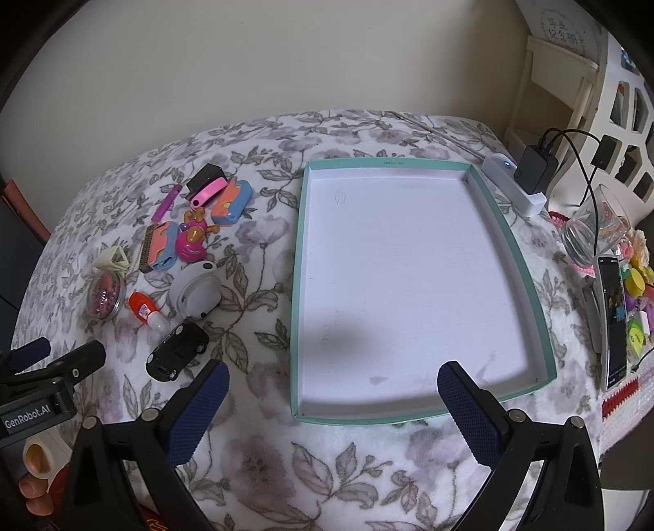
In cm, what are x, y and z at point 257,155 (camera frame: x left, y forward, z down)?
(12.4, 37.0, -22.3)

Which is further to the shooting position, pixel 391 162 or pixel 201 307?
pixel 391 162

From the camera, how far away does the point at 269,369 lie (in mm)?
208

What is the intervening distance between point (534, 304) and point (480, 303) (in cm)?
6.0

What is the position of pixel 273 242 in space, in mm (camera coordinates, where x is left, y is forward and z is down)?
(65, 275, -51)

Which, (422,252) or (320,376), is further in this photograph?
(422,252)

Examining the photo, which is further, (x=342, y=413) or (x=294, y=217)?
(x=294, y=217)

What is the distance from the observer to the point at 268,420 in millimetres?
185

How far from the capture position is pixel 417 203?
0.285 metres

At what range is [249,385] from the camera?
0.659ft

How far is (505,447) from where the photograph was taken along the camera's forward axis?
5.2 centimetres

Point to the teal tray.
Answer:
(300, 286)

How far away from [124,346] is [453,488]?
37.6 cm

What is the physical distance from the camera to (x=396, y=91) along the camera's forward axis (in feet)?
1.328

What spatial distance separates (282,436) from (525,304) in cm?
26.3

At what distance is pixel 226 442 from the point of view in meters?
0.175

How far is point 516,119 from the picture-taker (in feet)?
1.239

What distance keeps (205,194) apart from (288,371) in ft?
0.795
